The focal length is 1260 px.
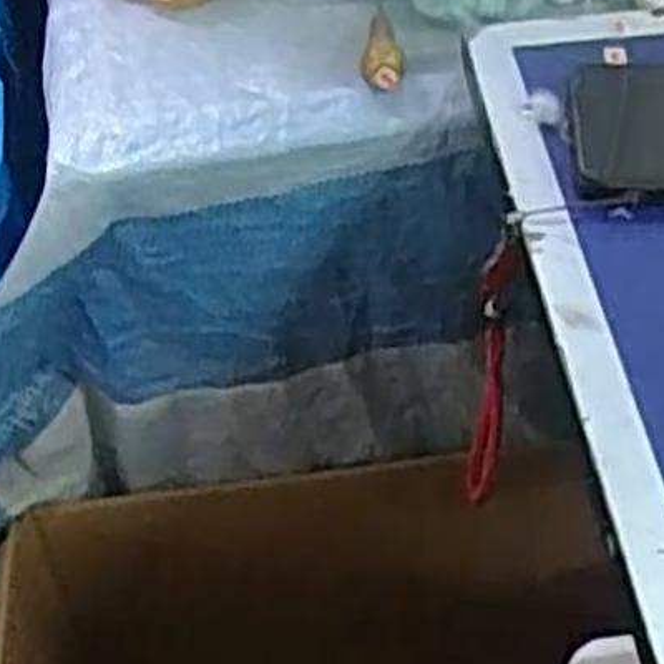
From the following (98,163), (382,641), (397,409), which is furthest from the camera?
(382,641)

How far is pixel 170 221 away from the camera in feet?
1.95

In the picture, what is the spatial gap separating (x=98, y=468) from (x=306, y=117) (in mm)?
259

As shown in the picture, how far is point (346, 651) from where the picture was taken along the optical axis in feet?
2.63

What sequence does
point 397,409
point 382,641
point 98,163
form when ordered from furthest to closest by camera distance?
point 382,641
point 397,409
point 98,163

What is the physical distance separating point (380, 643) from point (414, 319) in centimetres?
24.6

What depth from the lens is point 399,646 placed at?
0.80m

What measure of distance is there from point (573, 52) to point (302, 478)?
0.31m

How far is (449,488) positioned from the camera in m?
0.75

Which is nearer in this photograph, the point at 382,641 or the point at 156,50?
the point at 156,50

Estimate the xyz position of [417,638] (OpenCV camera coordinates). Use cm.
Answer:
(5.3, 19.3, 79.6)

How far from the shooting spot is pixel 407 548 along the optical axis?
2.542 feet

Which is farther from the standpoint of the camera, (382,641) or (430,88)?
(382,641)

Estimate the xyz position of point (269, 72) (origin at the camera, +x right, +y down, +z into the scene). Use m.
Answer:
(-0.030, -0.125, 0.601)

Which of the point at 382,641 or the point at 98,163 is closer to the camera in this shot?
the point at 98,163

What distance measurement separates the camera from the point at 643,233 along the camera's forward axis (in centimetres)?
48.8

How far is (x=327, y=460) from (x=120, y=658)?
195mm

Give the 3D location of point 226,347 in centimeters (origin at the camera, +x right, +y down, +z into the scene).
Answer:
(-5.6, 0.8, 65.7)

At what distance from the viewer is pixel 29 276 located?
592mm

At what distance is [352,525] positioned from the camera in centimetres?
76.9

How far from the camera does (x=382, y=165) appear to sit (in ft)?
1.93

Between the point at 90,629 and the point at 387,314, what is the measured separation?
29.5 centimetres

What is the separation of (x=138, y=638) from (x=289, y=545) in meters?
0.12
